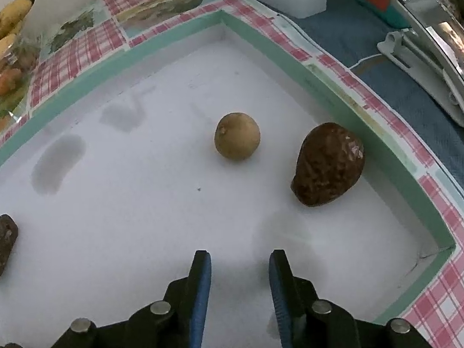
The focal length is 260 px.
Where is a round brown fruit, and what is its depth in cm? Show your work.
Location: (237, 135)
Endpoints: (224, 157), (249, 116)
Apparent size = √((249 − 224)² + (157 − 116)²) = 48 px
True size ≈ 2.6 cm
Distance = focal length × true size ÷ apparent size = 260 × 2.6 ÷ 48 = 14.1 cm
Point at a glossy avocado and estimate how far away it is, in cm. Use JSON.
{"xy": [327, 163], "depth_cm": 12.0}
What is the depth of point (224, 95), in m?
0.18
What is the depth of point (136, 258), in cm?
13.8
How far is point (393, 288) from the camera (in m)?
0.12
